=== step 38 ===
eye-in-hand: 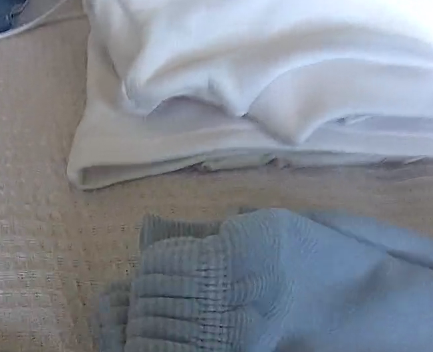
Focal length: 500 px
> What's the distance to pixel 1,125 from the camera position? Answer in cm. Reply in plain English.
Estimated at 28.6cm.
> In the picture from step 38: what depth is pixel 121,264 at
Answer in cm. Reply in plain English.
Depth: 23.2cm.
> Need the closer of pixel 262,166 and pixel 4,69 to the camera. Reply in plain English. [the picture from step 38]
Pixel 262,166 is closest.
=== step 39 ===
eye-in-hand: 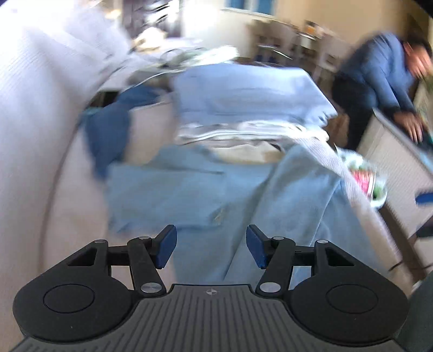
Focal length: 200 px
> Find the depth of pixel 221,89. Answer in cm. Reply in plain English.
Approximately 34.7cm.
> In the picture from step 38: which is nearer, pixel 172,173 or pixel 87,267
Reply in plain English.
Pixel 87,267 sits closer.
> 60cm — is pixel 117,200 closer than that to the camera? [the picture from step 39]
yes
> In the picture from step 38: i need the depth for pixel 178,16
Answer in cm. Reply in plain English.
It's about 27.4cm away.
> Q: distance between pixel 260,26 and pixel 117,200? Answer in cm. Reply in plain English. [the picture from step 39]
About 309.4cm.
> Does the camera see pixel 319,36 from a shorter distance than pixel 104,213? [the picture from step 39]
no
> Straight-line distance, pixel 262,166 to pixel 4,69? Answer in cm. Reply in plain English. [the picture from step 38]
Straight line: 19.4cm.
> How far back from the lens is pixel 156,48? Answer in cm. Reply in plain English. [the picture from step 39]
It's roughly 123.1cm from the lens.
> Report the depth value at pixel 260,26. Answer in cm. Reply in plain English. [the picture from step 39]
Roughly 222.3cm from the viewpoint.
